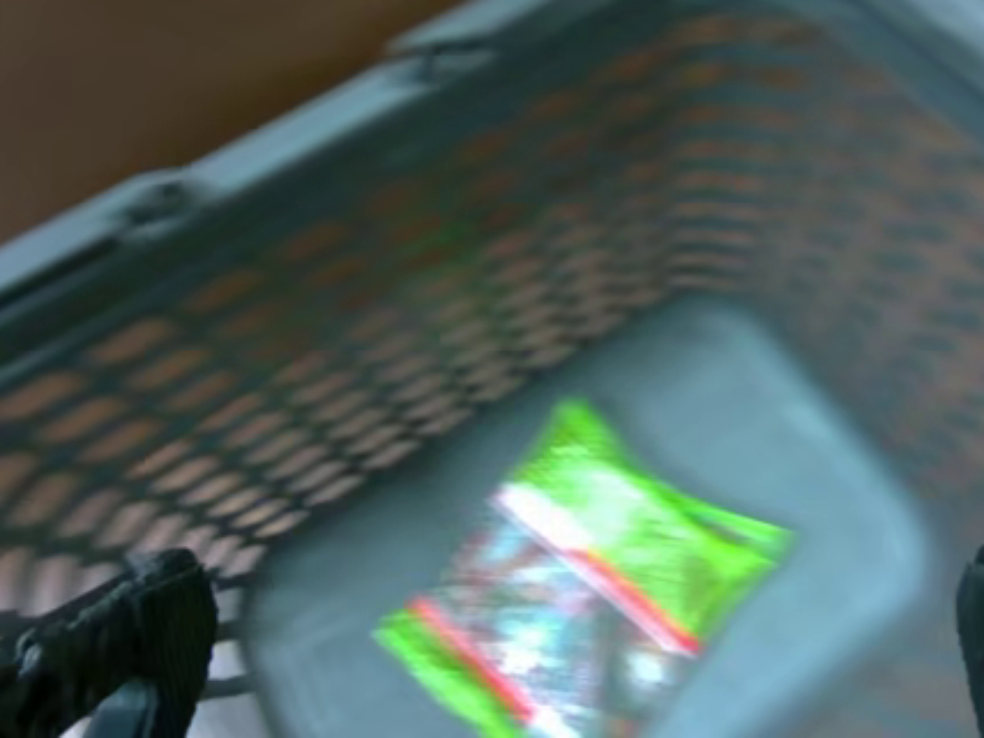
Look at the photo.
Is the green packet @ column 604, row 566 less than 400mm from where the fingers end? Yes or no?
yes
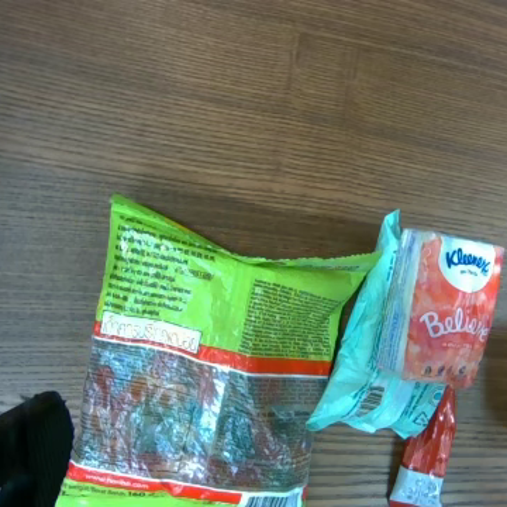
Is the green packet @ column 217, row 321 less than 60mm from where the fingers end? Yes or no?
no
